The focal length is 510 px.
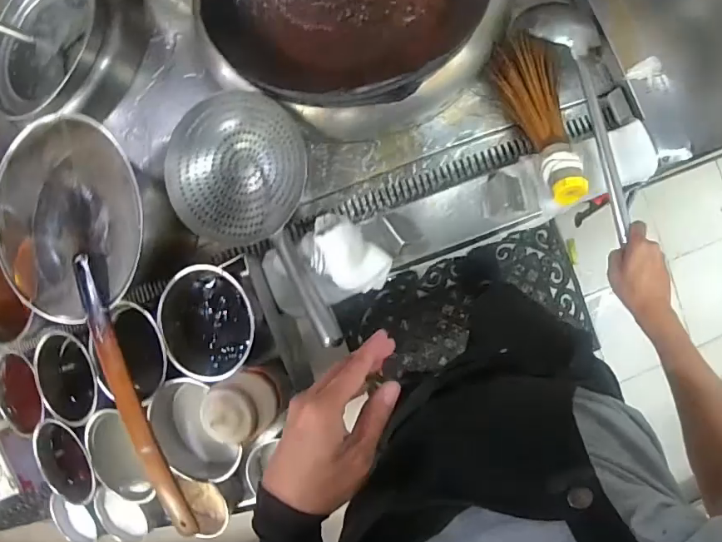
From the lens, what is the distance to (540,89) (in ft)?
2.282

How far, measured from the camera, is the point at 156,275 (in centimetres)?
73.0

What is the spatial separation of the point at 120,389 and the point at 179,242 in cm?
25.1

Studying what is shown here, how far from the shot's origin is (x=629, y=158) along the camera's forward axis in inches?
28.32

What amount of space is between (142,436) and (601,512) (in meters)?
0.613

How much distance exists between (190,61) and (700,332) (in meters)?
1.654

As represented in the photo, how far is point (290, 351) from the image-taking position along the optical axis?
0.788m

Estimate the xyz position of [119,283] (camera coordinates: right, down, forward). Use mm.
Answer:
(-341, 22, 662)

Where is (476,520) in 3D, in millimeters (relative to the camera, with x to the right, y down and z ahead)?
(64, 152, 277)

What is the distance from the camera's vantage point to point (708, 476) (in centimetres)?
39.8

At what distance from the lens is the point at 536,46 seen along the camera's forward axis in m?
0.701

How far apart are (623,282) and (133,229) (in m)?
0.653

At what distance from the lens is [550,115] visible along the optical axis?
0.686 metres

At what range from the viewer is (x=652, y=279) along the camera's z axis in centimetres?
57.6

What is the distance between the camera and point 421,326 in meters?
1.542

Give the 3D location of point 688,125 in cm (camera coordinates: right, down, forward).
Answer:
(51.1, -22.7, 66.4)
